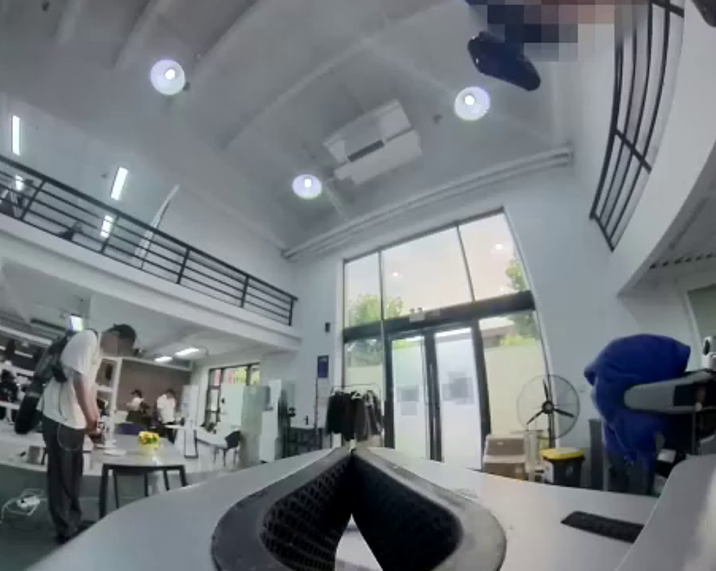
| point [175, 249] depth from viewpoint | 3.5 metres. |
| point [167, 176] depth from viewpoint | 3.5 metres. |
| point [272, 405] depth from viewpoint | 4.2 metres. |
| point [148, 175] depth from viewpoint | 3.3 metres. |
